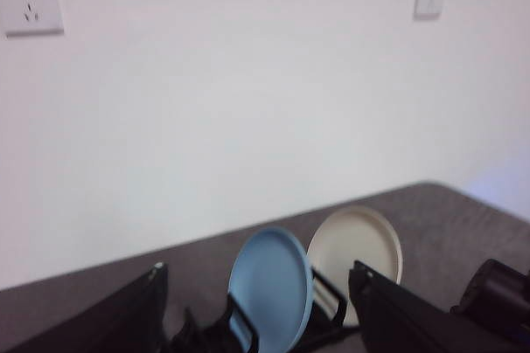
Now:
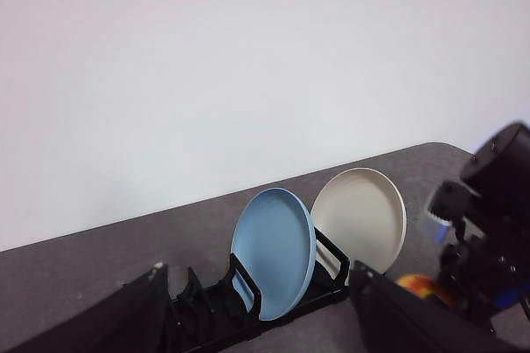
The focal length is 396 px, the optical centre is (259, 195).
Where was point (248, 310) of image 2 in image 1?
[246, 352]
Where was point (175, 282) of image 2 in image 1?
[171, 323]
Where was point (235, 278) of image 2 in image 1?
[233, 318]
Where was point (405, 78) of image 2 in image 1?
[396, 121]
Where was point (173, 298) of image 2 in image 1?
[170, 339]
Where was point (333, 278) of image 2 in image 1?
[331, 318]
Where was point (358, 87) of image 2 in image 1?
[351, 130]
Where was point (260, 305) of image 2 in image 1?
[257, 346]
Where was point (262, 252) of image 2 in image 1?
[260, 292]
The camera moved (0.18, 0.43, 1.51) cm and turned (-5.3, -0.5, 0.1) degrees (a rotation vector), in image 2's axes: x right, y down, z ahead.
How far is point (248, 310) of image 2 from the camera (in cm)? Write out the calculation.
Same point in image 1: (246, 352)
Lens distortion: small
Corrected for the turn = (246, 352) rotated by (5.3, 0.5, -0.1) degrees = (250, 311)
Shift in x = 250 - 248 = 2 px, too small to triangulate
Estimated depth ≈ 61.0 cm
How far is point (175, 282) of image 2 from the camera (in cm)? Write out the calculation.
Same point in image 1: (171, 323)
Lens distortion: small
Corrected for the turn = (171, 323) rotated by (5.3, 0.5, -0.1) degrees = (177, 284)
Shift in x = 177 - 175 = 2 px, too small to triangulate
Estimated depth ≈ 70.0 cm
